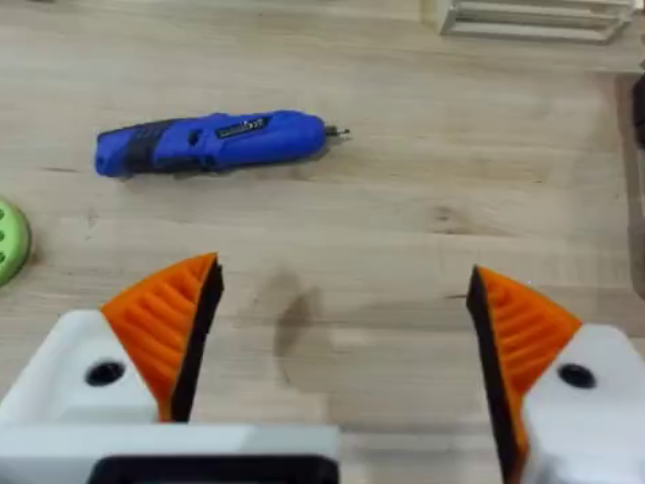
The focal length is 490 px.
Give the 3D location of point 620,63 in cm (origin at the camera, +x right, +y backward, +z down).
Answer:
(31.9, -51.8, -19.1)

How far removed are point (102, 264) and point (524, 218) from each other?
1.317 ft

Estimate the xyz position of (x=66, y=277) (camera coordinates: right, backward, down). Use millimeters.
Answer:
(-231, -449, 32)

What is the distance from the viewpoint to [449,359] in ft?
1.47

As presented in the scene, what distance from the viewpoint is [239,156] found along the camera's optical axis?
442mm

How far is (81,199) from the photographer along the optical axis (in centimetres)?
46.5

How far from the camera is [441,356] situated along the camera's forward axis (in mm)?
447

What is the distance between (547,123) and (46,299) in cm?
51.2

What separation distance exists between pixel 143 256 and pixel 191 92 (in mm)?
170

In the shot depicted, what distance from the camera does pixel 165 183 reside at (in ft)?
1.55

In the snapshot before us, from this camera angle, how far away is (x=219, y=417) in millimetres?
431

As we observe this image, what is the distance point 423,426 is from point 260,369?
6.04 inches

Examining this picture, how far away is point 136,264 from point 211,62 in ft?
0.71

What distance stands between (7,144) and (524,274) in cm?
50.9

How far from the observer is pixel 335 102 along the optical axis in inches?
19.50

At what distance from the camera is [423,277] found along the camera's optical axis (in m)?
0.46

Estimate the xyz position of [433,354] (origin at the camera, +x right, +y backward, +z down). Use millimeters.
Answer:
(101, -448, 102)

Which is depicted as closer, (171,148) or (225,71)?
(171,148)

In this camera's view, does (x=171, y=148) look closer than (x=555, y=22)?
Yes

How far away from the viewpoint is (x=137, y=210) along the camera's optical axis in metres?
0.47
